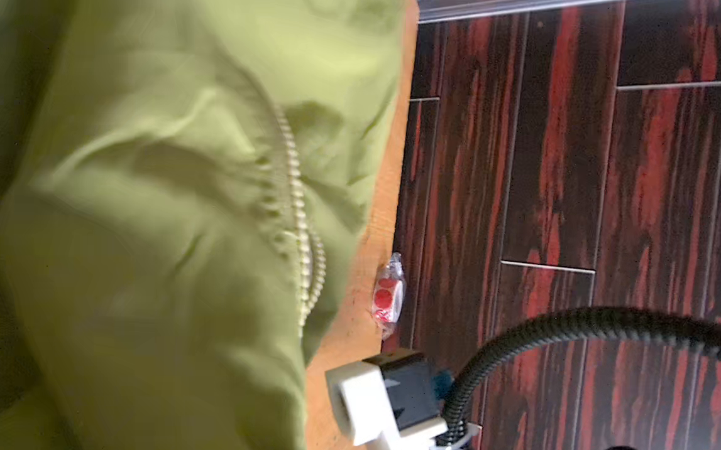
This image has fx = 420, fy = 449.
| sensor-to-point (683,445) distance | 0.563 m |
| closest between point (451,82) and point (633,245) | point (633,245) |
| depth separation point (376,250) to point (450,10) | 0.124 m |
